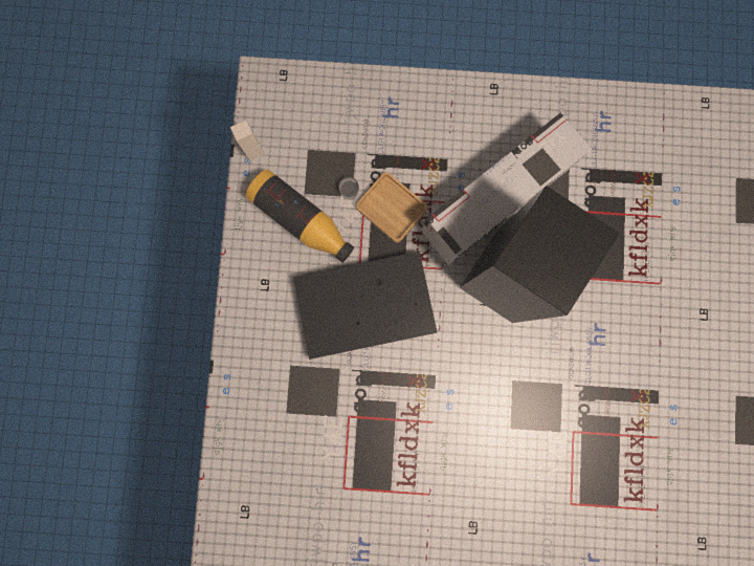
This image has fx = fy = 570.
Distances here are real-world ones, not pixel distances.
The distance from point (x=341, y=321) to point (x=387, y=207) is 19.3cm.
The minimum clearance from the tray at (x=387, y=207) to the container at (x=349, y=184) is 0.9cm.
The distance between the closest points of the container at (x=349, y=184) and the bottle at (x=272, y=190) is 4.1cm.
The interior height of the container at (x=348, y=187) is 1.3cm.
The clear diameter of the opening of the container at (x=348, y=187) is 2.8cm.
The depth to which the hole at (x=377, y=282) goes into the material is 0.7cm.
